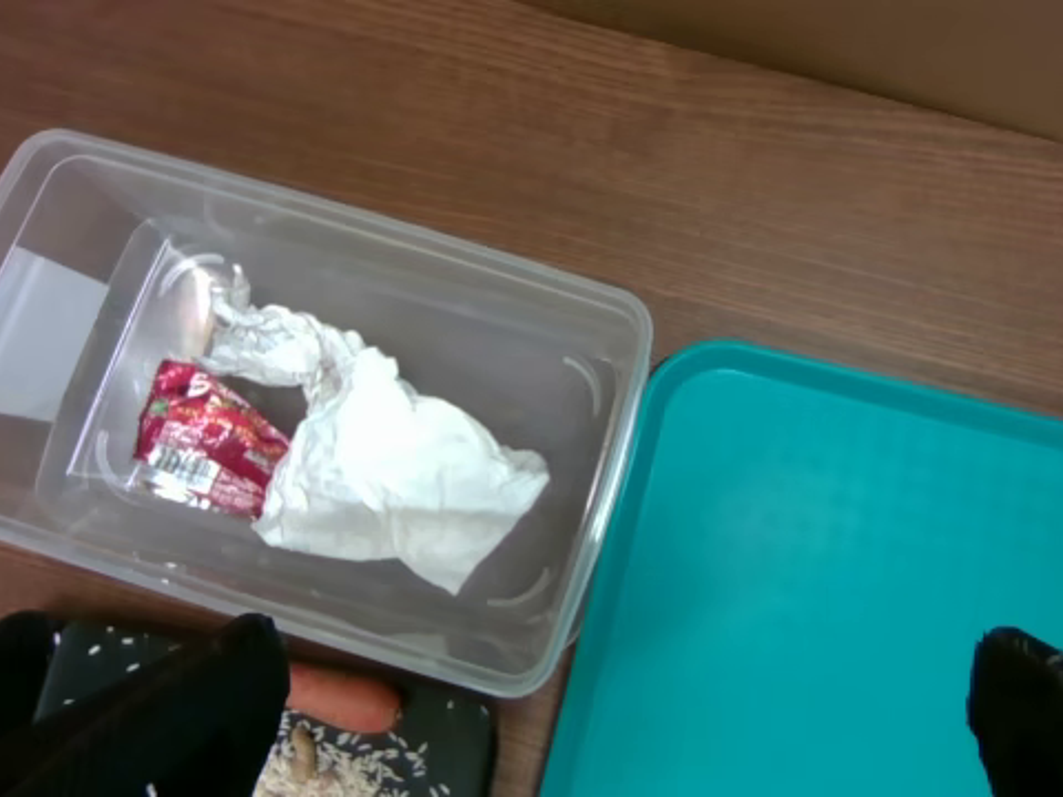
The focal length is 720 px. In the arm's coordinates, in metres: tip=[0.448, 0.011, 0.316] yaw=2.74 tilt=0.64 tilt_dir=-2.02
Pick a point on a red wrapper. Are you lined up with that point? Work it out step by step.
Red wrapper: at (213, 446)
Going straight down, the gripper lands at: (608, 562)
Gap right in the image: about -0.211 m
Gap up in the image: about 0.058 m
Image right, in the arm's axes = (cos(yaw), sin(yaw)) = (cos(2.74), sin(2.74)) = (-0.920, 0.391)
Image up, in the arm's axes = (-sin(yaw), cos(yaw)) = (-0.391, -0.920)
Move = gap right * image right + gap up * image up = -0.211 * (-0.920, 0.391) + 0.058 * (-0.391, -0.920) = (0.171, -0.136) m
Goal = tip + move = (0.448, 0.011) + (0.171, -0.136) = (0.619, -0.125) m
Distance to move = sqrt(0.171^2 + (-0.136)^2) = 0.218 m
Lined up (within 0.02 m)? 0.218 >= 0.02, so no
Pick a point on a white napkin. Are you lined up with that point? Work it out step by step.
White napkin: at (399, 485)
Going straight down, the gripper lands at: (608, 562)
Gap right in the image: about -0.111 m
Gap up in the image: about 0.039 m
Image right, in the arm's axes = (cos(yaw), sin(yaw)) = (cos(2.74), sin(2.74)) = (-0.920, 0.391)
Image up, in the arm's axes = (-sin(yaw), cos(yaw)) = (-0.391, -0.920)
Move = gap right * image right + gap up * image up = -0.111 * (-0.920, 0.391) + 0.039 * (-0.391, -0.920) = (0.087, -0.079) m
Goal = tip + move = (0.448, 0.011) + (0.087, -0.079) = (0.535, -0.068) m
Distance to move = sqrt(0.087^2 + (-0.079)^2) = 0.118 m
Lined up (within 0.02 m)? 0.118 >= 0.02, so no
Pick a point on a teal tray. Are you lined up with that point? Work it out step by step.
Teal tray: at (867, 516)
Going straight down, the gripper lands at: (608, 562)
Gap right in the image: about 0.147 m
Gap up in the image: about 0.027 m
Image right, in the arm's axes = (cos(yaw), sin(yaw)) = (cos(2.74), sin(2.74)) = (-0.920, 0.391)
Image up, in the arm's axes = (-sin(yaw), cos(yaw)) = (-0.391, -0.920)
Move = gap right * image right + gap up * image up = 0.147 * (-0.920, 0.391) + 0.027 * (-0.391, -0.920) = (-0.146, 0.033) m
Goal = tip + move = (0.448, 0.011) + (-0.146, 0.033) = (0.302, 0.044) m
Distance to move = sqrt((-0.146)^2 + 0.033^2) = 0.150 m
Lined up (within 0.02 m)? 0.150 >= 0.02, so no
